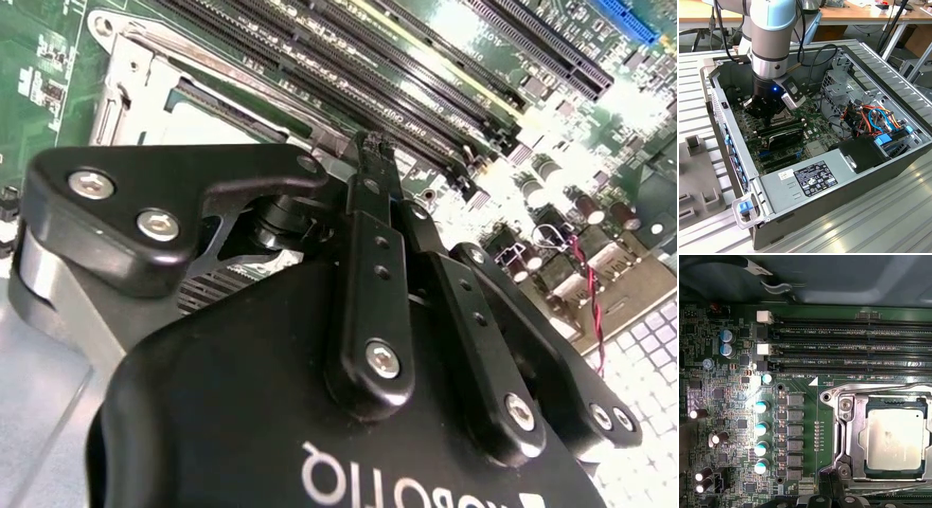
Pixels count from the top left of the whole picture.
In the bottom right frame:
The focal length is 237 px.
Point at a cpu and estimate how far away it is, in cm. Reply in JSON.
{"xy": [895, 436], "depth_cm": 16.2}
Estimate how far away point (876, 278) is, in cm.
13.2
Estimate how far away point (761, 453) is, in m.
0.161
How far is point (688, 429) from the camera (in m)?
0.156
